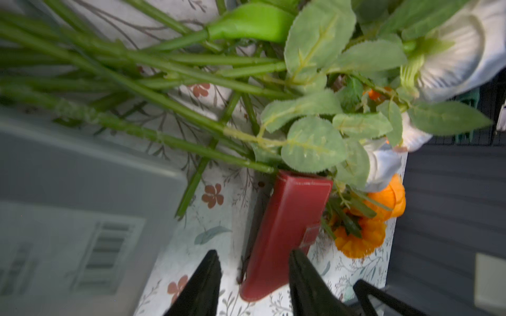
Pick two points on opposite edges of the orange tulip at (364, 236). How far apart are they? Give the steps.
Actual span ≈ 6.0 cm
Opposite edges: (337, 247), (385, 228)
Span in the image = √((385 − 337)² + (247 − 228)²) = 52 px
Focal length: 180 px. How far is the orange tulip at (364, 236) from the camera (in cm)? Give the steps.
Depth = focal length × actual span ÷ span in the image = 180 × 6.0 ÷ 52 = 20.8 cm
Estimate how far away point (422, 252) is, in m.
0.464
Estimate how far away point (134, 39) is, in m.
0.094
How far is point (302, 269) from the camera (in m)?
0.077
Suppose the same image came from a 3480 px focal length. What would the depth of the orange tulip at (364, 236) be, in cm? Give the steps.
Depth = focal length × actual span ÷ span in the image = 3480 × 6.0 ÷ 52 = 401.5 cm
